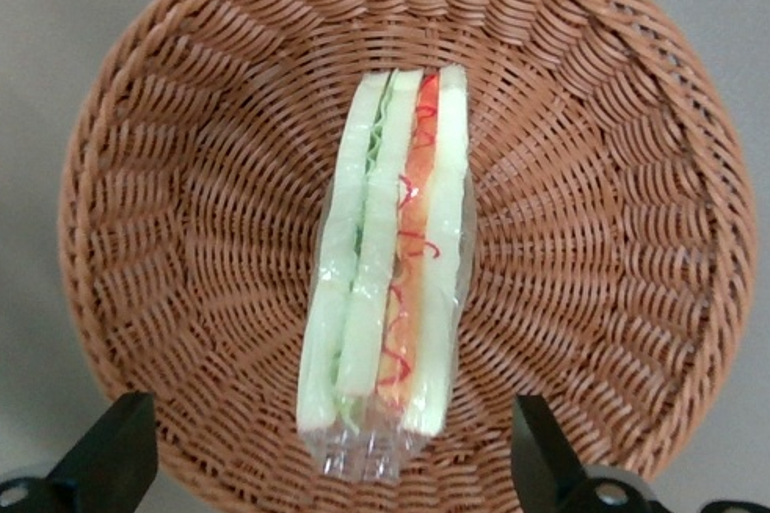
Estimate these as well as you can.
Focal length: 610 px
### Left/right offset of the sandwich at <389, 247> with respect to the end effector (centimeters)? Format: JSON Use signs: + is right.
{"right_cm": 1.5}

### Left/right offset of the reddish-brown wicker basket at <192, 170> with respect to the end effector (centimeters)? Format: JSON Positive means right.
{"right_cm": -8.2}

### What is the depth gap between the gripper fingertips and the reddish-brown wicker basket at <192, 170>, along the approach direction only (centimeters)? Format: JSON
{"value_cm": 14.7}

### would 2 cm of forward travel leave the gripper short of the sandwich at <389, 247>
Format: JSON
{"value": true}

